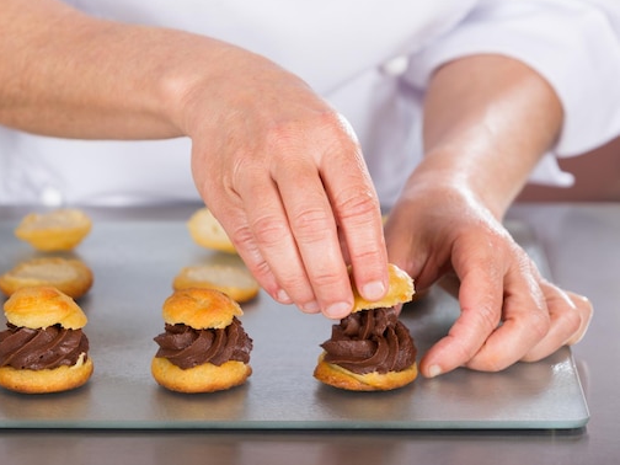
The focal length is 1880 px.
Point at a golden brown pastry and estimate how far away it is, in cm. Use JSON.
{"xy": [372, 343], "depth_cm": 91.9}
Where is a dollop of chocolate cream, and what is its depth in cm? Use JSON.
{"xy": [204, 345], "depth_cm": 91.4}
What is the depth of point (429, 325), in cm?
99.7
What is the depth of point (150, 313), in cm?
102.0
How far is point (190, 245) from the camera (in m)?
1.152
